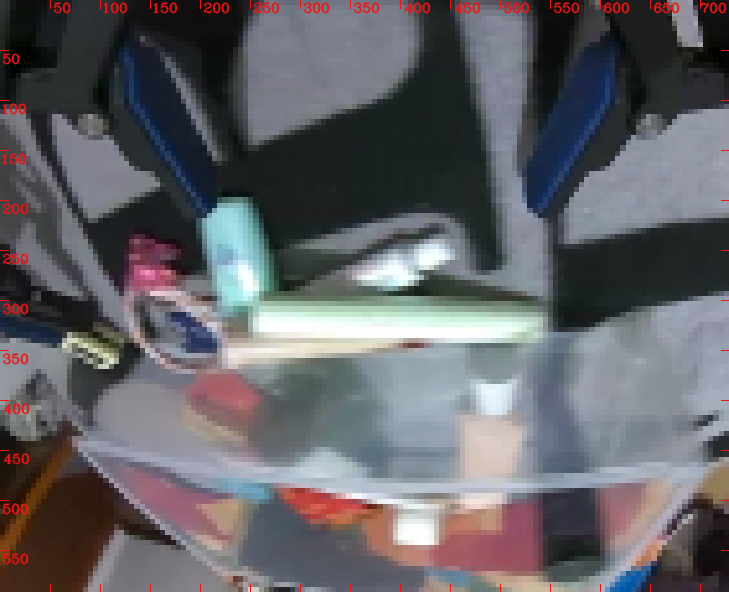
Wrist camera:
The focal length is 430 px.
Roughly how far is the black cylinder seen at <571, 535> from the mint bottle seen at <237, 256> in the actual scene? 0.152 metres.
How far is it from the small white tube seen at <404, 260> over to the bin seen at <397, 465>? 0.068 metres.
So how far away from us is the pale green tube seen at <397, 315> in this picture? 0.145 metres.
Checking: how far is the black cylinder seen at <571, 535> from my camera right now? 0.111 metres.
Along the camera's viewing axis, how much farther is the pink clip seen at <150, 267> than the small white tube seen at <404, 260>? 0.025 metres.
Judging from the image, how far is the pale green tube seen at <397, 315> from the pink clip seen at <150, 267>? 0.109 metres.
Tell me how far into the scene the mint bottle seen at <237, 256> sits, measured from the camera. 0.152 metres.
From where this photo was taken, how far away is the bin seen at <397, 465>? 0.127 metres.
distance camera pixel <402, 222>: 0.150 metres.
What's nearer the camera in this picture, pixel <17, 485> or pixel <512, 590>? Pixel <512, 590>.
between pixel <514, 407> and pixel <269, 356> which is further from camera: Pixel <269, 356>.
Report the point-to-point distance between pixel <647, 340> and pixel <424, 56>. 0.132 metres.
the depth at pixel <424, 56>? 0.114 metres.
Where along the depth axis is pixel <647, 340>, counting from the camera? 0.142 metres.
